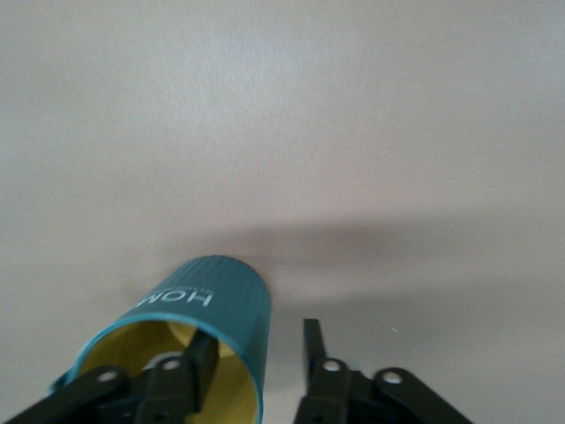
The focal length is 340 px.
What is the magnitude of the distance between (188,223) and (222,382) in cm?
10.2

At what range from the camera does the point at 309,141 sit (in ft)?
0.722

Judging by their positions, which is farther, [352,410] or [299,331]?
[299,331]

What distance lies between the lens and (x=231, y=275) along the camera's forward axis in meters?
0.202

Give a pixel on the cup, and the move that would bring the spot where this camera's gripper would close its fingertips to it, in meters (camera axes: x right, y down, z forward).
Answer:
(207, 331), offset (-0.020, -0.012, -0.025)

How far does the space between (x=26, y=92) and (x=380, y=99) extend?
229 millimetres

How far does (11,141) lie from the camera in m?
0.228

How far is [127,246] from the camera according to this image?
0.773 feet

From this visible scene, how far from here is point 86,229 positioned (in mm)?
235

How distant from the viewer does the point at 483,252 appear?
22.7cm

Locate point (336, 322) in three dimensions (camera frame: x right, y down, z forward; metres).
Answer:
(0.036, 0.076, 0.238)

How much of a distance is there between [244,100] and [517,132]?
0.175 metres

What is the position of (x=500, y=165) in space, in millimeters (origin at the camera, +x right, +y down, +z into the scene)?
(139, -31, 218)

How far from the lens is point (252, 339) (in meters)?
0.157

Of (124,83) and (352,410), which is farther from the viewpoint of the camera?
(124,83)

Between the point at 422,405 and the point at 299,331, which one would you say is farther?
the point at 299,331

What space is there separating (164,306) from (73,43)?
18.4cm

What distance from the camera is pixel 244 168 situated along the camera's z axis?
8.83 inches
